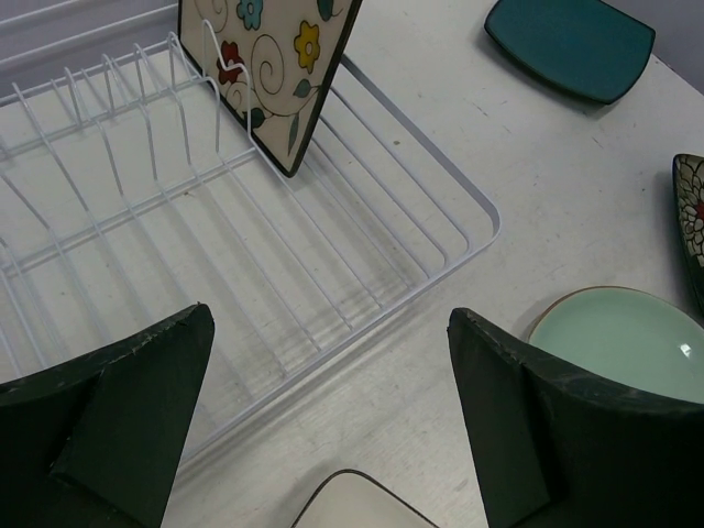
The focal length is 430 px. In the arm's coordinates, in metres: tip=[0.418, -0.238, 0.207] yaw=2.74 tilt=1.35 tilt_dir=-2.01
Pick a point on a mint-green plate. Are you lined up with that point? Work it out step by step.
Mint-green plate: at (622, 334)
Spot straight below the gripper: (300, 405)
Error right in the picture ≈ 0.275 m
Error up in the picture ≈ 0.062 m
Picture right, in the arm's axes = (cos(yaw), sin(yaw)) = (cos(2.74), sin(2.74)) = (-0.920, 0.391)
Picture up, in the arm's axes = (-sin(yaw), cos(yaw)) = (-0.391, -0.920)
Move = error right * picture right + error up * picture up = 0.275 * (-0.920, 0.391) + 0.062 * (-0.391, -0.920) = (-0.277, 0.050) m
New position = tip + move = (0.418, -0.238) + (-0.277, 0.050) = (0.141, -0.188) m
Length of the move = sqrt((-0.277)^2 + 0.050^2) = 0.281 m
Lined up (within 0.02 m)? 0.281 >= 0.02, so no
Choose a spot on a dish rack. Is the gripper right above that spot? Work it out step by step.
Dish rack: at (147, 209)
Spot straight below the gripper: (300, 405)
Error right in the picture ≈ -0.138 m
Error up in the picture ≈ 0.156 m
Picture right, in the arm's axes = (cos(yaw), sin(yaw)) = (cos(2.74), sin(2.74)) = (-0.920, 0.391)
Picture up, in the arm's axes = (-sin(yaw), cos(yaw)) = (-0.391, -0.920)
Move = error right * picture right + error up * picture up = -0.138 * (-0.920, 0.391) + 0.156 * (-0.391, -0.920) = (0.066, -0.197) m
New position = tip + move = (0.418, -0.238) + (0.066, -0.197) = (0.484, -0.435) m
Length of the move = sqrt(0.066^2 + (-0.197)^2) = 0.208 m
Lined up (within 0.02 m)? 0.208 >= 0.02, so no
